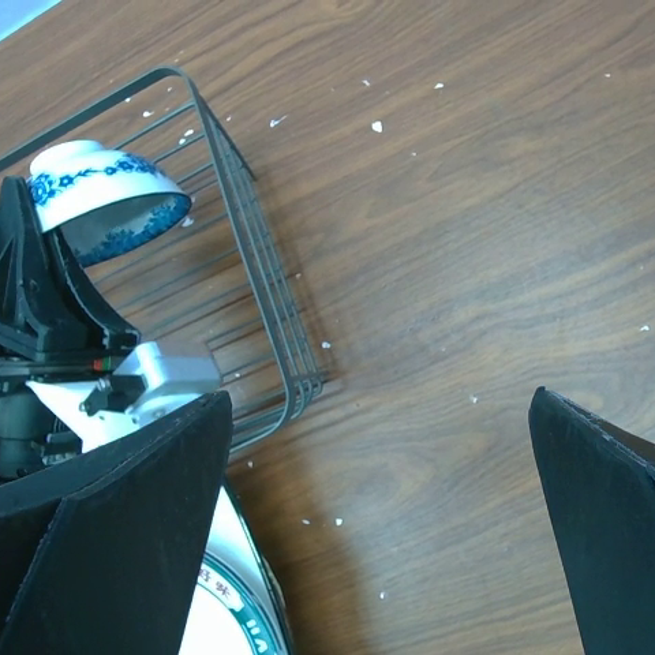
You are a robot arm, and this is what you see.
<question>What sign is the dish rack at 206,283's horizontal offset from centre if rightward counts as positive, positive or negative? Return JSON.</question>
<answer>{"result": "negative"}</answer>
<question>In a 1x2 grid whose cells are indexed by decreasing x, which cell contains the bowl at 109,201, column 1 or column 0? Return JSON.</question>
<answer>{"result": "column 1"}</answer>
